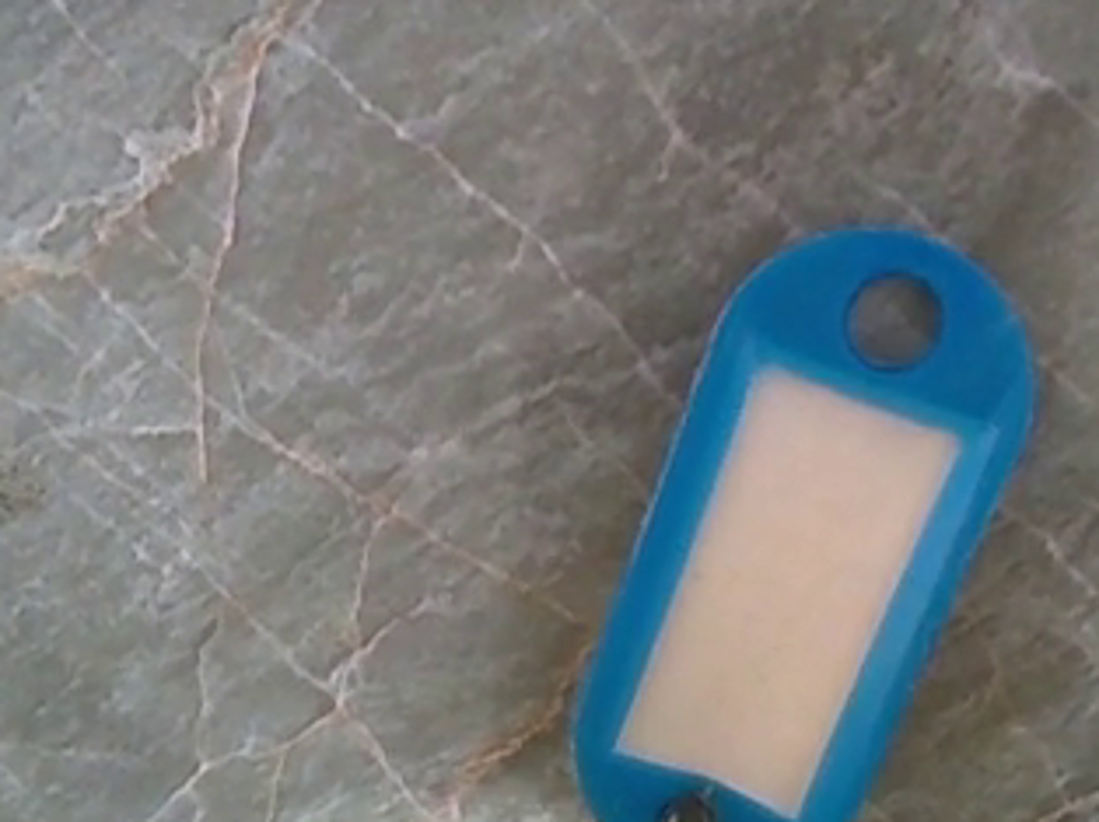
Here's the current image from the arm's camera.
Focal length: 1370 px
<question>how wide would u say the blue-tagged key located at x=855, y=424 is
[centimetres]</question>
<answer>2.1 cm.</answer>
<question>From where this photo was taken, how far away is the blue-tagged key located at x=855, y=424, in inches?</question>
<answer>3.5 in.</answer>
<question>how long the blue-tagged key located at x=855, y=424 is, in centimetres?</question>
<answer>4.4 cm.</answer>
